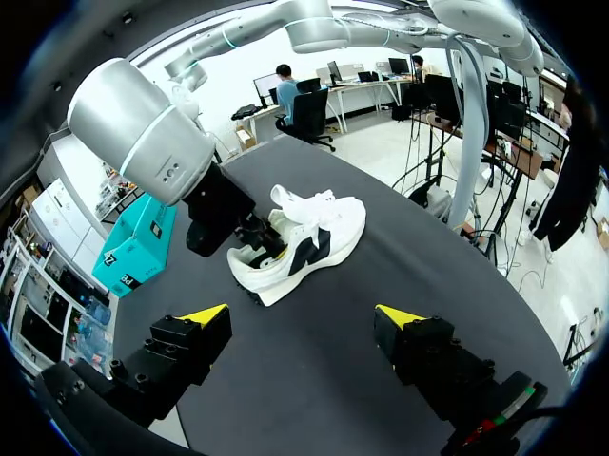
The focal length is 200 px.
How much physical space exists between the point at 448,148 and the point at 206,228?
2.86 meters

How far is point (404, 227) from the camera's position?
38.9cm

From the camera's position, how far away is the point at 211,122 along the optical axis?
2.56 meters

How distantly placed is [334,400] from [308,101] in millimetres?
2396

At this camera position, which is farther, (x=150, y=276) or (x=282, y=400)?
(x=150, y=276)

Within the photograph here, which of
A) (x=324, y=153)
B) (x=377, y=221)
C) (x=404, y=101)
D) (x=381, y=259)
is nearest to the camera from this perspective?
(x=381, y=259)

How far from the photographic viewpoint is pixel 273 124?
290.0 centimetres

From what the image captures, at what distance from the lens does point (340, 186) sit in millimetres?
553

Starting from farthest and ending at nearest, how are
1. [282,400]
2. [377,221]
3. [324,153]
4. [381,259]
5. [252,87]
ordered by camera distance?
[252,87] > [324,153] > [377,221] > [381,259] > [282,400]

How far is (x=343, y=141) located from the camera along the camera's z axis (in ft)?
8.76

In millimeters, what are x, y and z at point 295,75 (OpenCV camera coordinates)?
(-126, -2654, 2624)

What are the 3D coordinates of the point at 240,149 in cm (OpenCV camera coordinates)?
(-104.5, -139.0, 304.0)

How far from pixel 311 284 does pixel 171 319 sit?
0.31 m

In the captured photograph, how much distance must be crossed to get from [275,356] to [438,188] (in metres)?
1.25

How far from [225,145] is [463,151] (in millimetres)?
3213

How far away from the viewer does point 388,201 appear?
17.93 inches

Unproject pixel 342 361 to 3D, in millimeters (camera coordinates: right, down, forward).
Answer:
(58, 191, 251)

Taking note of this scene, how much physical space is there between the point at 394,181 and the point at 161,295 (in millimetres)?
1930

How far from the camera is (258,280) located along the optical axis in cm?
31.8

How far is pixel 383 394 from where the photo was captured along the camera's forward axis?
19.5 centimetres

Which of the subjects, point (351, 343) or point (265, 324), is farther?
point (265, 324)

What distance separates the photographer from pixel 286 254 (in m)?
0.32

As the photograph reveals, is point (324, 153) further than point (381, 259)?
Yes
